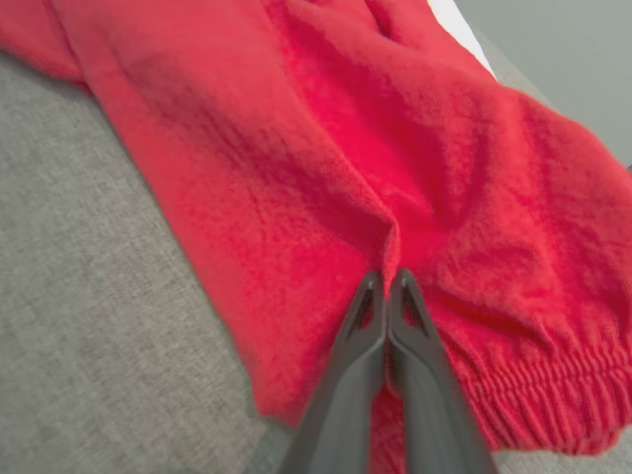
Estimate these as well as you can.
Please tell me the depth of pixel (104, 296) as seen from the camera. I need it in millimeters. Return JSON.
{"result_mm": 111}

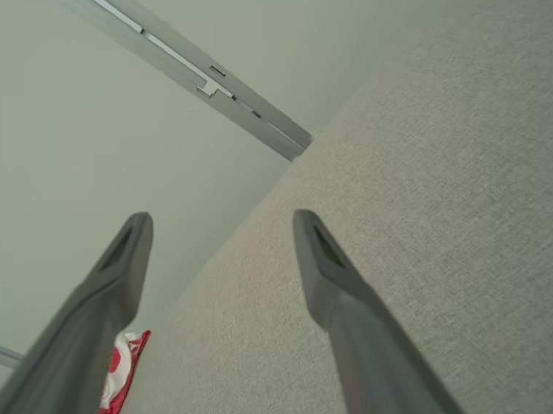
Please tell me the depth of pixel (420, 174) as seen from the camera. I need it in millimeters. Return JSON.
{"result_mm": 287}

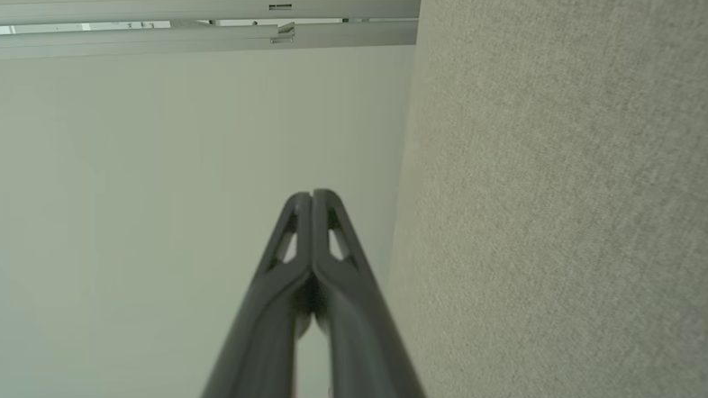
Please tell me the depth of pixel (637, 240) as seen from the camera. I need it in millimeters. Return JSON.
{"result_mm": 175}

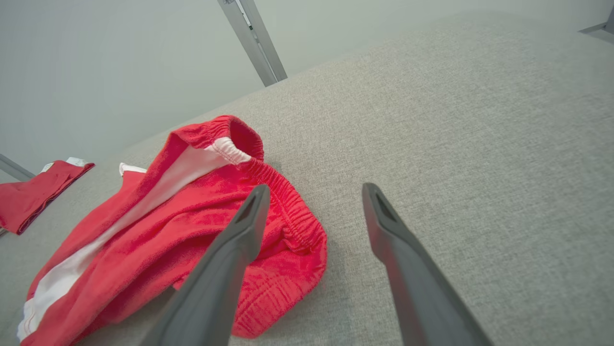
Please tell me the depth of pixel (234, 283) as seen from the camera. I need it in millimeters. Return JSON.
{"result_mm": 70}

